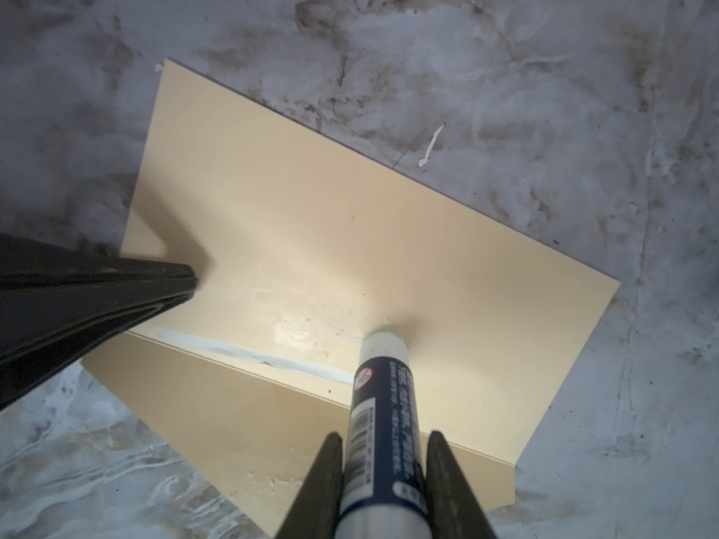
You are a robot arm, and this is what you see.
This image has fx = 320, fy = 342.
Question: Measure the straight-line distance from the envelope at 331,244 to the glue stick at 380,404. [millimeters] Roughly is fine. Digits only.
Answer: 67

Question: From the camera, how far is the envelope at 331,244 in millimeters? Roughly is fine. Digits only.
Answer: 143

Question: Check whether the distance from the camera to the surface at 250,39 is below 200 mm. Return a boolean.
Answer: true

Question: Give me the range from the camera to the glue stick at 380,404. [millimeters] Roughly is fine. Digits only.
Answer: 106

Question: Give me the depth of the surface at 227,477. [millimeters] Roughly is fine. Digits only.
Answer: 145

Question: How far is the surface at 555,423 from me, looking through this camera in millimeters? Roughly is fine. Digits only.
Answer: 166

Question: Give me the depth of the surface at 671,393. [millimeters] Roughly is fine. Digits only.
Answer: 162

